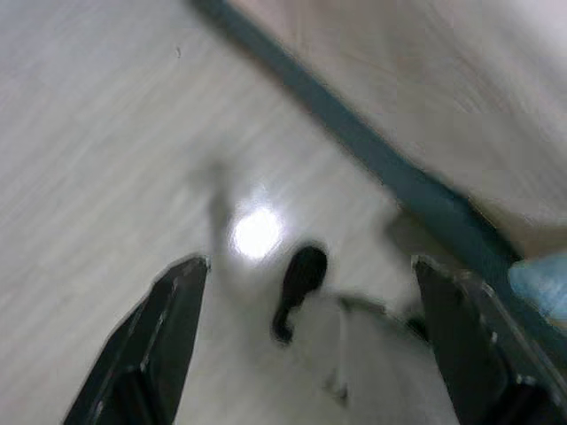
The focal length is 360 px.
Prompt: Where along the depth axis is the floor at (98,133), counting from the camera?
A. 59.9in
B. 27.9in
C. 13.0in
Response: B. 27.9in

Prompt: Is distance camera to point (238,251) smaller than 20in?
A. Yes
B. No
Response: B. No

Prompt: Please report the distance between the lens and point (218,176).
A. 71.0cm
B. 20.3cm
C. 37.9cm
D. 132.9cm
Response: A. 71.0cm

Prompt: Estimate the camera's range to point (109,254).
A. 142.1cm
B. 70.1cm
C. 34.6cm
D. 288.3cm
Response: B. 70.1cm

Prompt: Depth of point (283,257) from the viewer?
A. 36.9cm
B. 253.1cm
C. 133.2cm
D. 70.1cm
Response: D. 70.1cm

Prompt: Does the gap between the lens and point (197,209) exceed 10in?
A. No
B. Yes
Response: B. Yes

